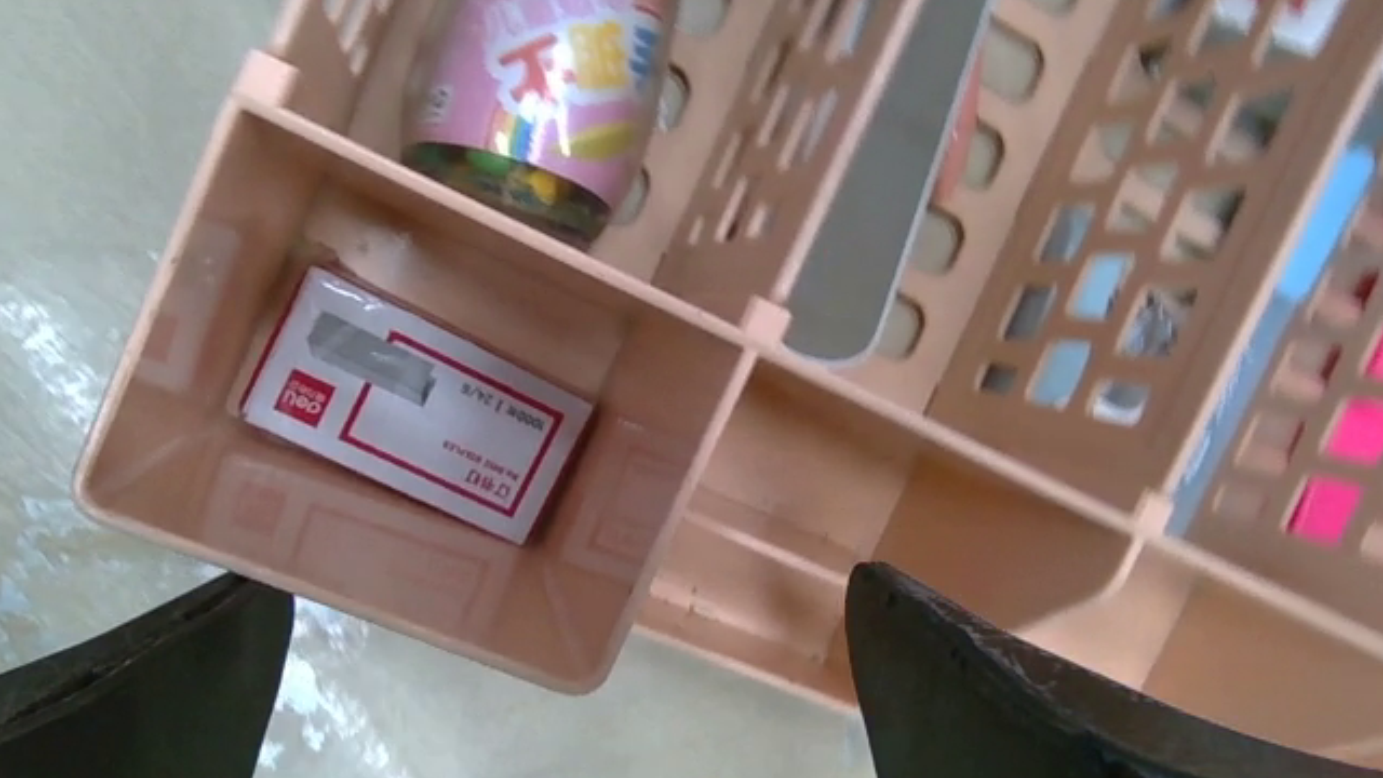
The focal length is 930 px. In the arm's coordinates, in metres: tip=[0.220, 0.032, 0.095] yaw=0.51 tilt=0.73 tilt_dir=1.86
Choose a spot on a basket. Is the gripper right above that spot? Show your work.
Basket: pixel (1167, 454)
Where the gripper would land: (520, 503)
Offset right in the image ≈ 0.111 m
Offset up in the image ≈ 0.018 m
Image right, in the arm's axes = (cos(yaw), sin(yaw)) = (cos(0.51), sin(0.51)) = (0.873, 0.488)
Image up, in the arm's axes = (-sin(yaw), cos(yaw)) = (-0.488, 0.873)
Move = offset right · image right + offset up · image up = 0.111 · (0.873, 0.488) + 0.018 · (-0.488, 0.873) = (0.088, 0.070) m
Target = tip + move = (0.220, 0.032) + (0.088, 0.070) = (0.308, 0.102) m
Length of the move = √(0.088² + 0.070²) = 0.112 m
Lined up (within 0.02 m)? 0.112 ≥ 0.02, so no
